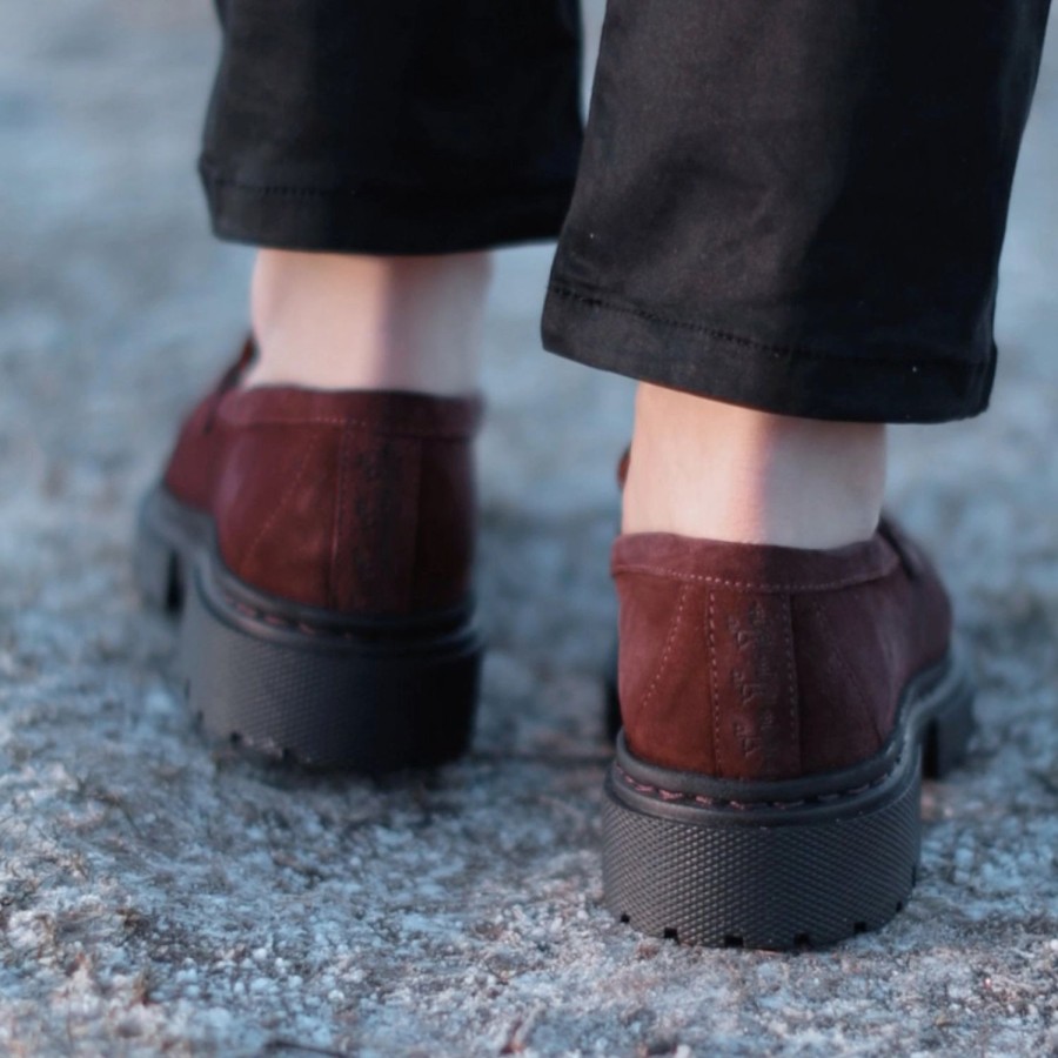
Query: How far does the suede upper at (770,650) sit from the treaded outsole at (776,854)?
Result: 4.9 cm
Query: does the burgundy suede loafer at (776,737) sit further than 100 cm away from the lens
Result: no
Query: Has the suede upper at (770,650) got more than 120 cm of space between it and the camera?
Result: no
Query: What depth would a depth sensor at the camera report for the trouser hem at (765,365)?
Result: 54.6 cm
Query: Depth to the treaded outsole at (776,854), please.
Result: 58.7 cm
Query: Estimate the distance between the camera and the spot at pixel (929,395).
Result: 55.4 cm
